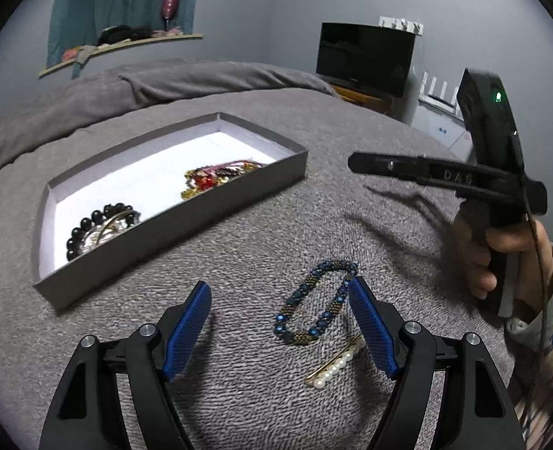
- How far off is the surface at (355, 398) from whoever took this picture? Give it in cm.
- about 9.2 cm
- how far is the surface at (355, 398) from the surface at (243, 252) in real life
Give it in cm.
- about 12.6 cm
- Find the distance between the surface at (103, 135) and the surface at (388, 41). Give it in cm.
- about 146.0 cm
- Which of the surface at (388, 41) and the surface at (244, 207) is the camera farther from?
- the surface at (388, 41)
